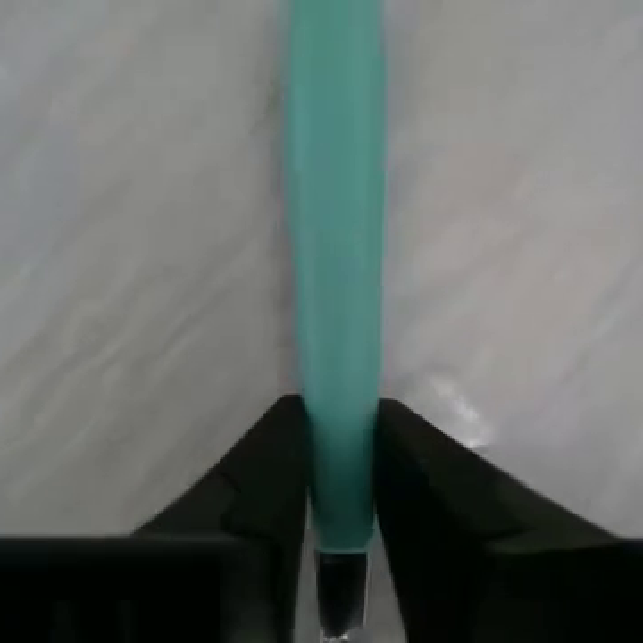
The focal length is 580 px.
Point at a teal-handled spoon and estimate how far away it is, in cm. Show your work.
Position in the image: (333, 268)
Edges: (297, 321), (381, 321)
Span in the image = 381 - 297 = 84 px
True span ≈ 1.3 cm
Depth = focal length × true span / span in the image = 580 × 1.3 / 84 = 9.0 cm
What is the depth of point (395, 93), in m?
0.102
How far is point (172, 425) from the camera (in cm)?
9.4
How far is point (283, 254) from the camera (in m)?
0.098
